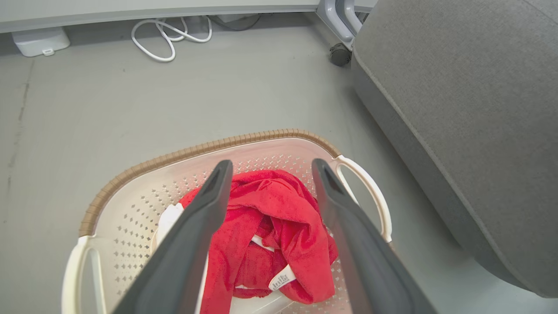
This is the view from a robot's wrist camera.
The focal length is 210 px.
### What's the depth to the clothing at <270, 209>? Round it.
Approximately 24 cm

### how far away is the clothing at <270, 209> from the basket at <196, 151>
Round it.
Approximately 11 cm

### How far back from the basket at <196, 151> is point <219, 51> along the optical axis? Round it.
Approximately 31 cm

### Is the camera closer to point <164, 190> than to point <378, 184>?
Yes

